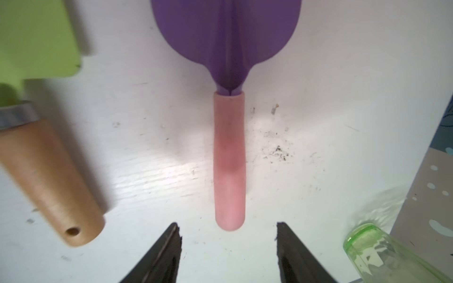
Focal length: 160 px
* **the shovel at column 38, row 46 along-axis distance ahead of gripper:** 1.5 cm
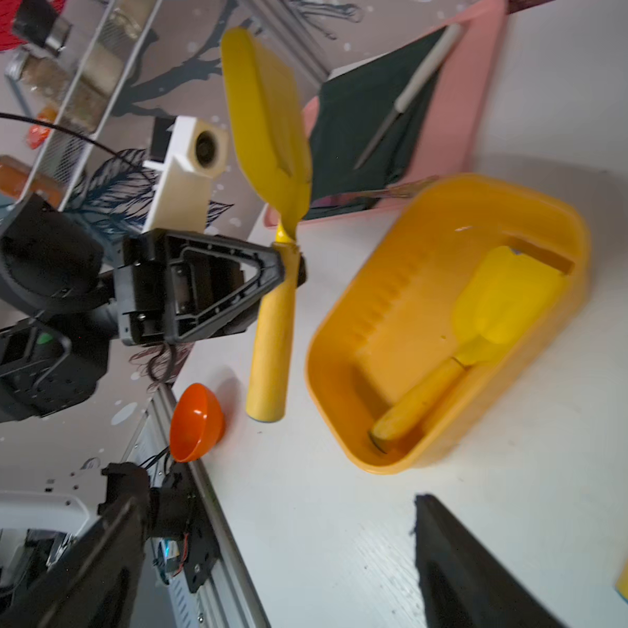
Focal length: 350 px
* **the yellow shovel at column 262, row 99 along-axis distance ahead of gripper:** 12.8 cm
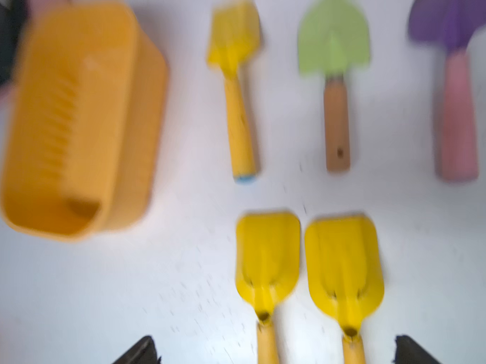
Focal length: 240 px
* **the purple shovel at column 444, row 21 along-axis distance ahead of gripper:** 21.7 cm
